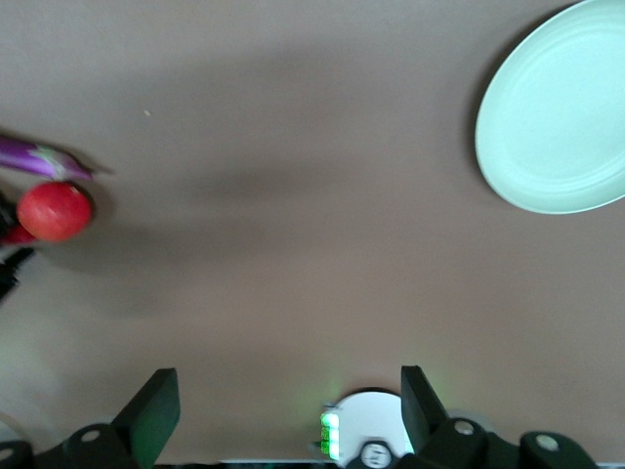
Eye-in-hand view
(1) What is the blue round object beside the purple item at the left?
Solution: The round object beside the purple item is red, not blue, and it looks like a fruit or a toy one.
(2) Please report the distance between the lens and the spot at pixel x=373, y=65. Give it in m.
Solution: Estimated at 0.406 m.
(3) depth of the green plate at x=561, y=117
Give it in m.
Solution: It's roughly 0.413 m from the lens.
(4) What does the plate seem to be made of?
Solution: It looks like smooth plastic.
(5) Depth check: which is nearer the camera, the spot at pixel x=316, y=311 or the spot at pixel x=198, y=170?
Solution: The spot at pixel x=198, y=170 is nearer.
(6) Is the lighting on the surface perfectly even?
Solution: No, there are soft, blurry shadows across parts of the surface.
